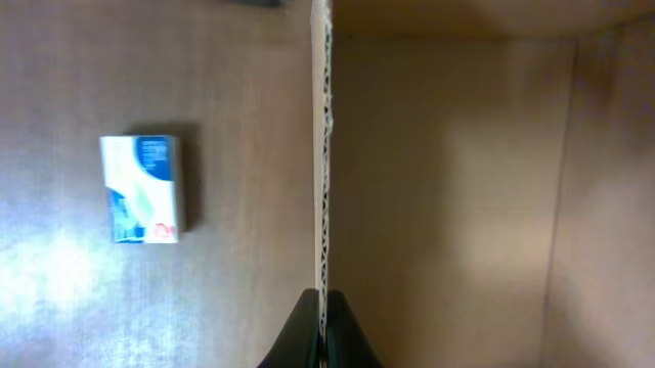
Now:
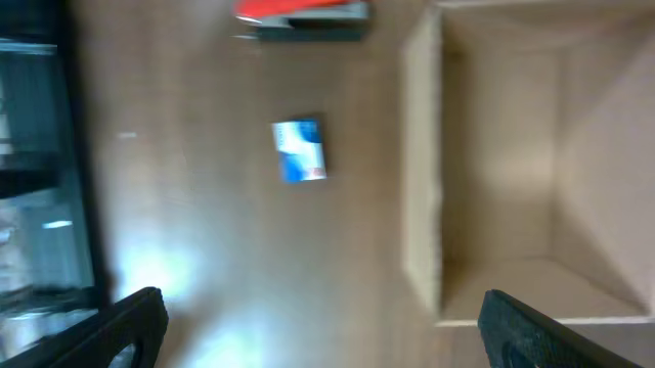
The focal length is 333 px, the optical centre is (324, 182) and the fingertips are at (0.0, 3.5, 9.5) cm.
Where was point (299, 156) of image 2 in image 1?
[135, 201]
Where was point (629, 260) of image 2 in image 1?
out of view
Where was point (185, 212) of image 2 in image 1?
out of view
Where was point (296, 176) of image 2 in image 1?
[127, 235]
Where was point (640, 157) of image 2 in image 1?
out of view
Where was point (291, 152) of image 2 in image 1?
[122, 193]
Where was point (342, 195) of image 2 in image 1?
[210, 270]
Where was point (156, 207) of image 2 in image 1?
out of view
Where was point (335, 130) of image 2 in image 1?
[212, 157]
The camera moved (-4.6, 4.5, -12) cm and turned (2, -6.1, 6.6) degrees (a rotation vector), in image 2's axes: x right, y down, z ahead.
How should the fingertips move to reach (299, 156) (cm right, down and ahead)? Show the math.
Same point in image 1: (135, 201)
Lens distortion: small
Corrected for the turn = (135, 201) rotated by (-2, 6.1, -6.6) degrees = (183, 230)
Shift in x = 183 - 299 = -116 px
Pixels from centre = 183 - 324 = -141 px
Depth = (focal length × move right - pixels from centre × move ahead) / shift = (333 × (-4.6) - (-141) × (-12)) / (-116) = (-1531.8 - 1692) / (-116) = -3223.8 / (-116) = 27.8 cm
Right of the camera = (x - centre x) × depth / focal length = (299 - 324) × 27.8 / 333 = -2.1 cm
Down from the camera = (y - centre y) × depth / focal length = (156 - 182) × 27.8 / 333 = -2.2 cm
Offset = (right, down, depth) - fingertips = (-2.1, -2.2, 27.8) - (0.0, 3.5, 9.5) = (-2.1, -5.7, 18.3) cm
Is that point where the fingertips would close? no
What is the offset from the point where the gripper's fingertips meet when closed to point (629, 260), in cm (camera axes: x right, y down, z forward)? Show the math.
Same point in image 1: out of view, so can't triangulate
Estimated depth ≈ 21.2 cm
Right of the camera ≈ 19.7 cm
Down from the camera ≈ 5.0 cm
Offset = (right, down, depth) - fingertips = (19.7, 5.0, 21.2) - (0.0, 3.5, 9.5) = (19.7, 1.5, 11.7) cm
Is that point where the fingertips would close? no
